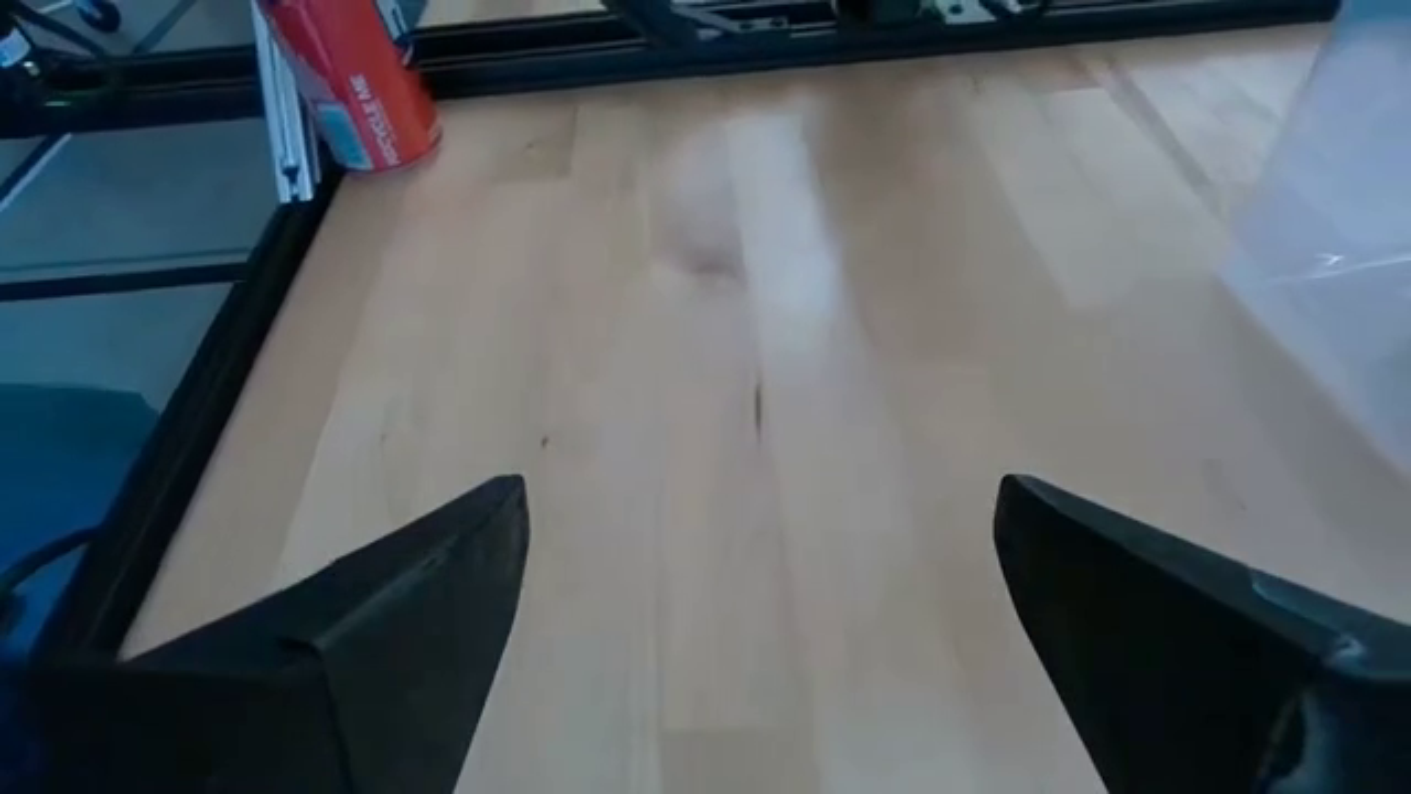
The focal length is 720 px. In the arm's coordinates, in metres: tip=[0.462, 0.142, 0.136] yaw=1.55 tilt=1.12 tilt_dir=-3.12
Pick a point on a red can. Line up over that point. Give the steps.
Red can: at (360, 84)
Going straight down, the gripper lands at: (785, 780)
Gap right in the image ≈ -0.198 m
Gap up in the image ≈ 0.320 m
Image right, in the arm's axes = (cos(yaw), sin(yaw)) = (cos(1.55), sin(1.55)) = (0.021, 1.000)
Image up, in the arm's axes = (-sin(yaw), cos(yaw)) = (-1.000, 0.021)
Move = gap right × image right + gap up × image up = -0.198 × (0.021, 1.000) + 0.320 × (-1.000, 0.021) = (-0.324, -0.191) m
New position = tip + move = (0.462, 0.142) + (-0.324, -0.191) = (0.138, -0.049) m
Distance to move = √((-0.324)² + (-0.191)²) = 0.376 m
Lined up to begin with (within 0.02 m)? 0.376 ≥ 0.02, so no
